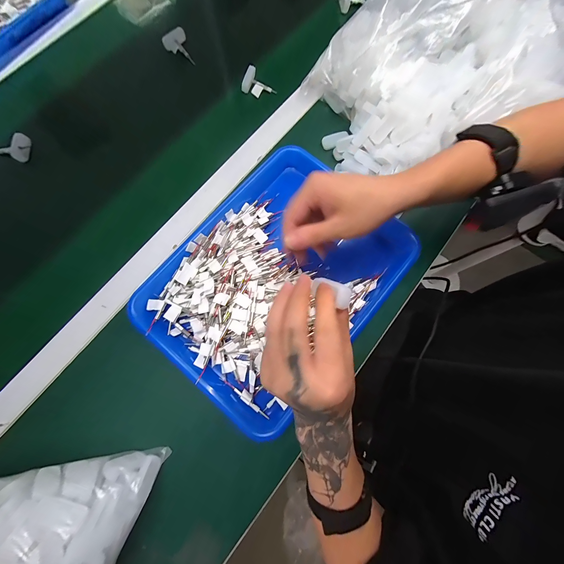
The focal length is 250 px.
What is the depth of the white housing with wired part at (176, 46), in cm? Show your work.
Edge pixels: (180, 26), (192, 64)
Physical span ~ 7.0 cm
Span in pixels = sqrt((192 - 180)**2 + (64 - 26)**2) = 40 px
Depth = focal length * physical span / span in pixels = 250 * 7.0 / 40 = 43.8 cm
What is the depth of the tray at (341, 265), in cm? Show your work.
Edge pixels: (398, 219), (220, 410)
Physical span ~ 35.0 cm
Span in pixels = sqrt((398 - 220)**2 + (410 - 219)**2) = 261 px
Depth = focal length * physical span / span in pixels = 250 * 35.0 / 261 = 33.5 cm
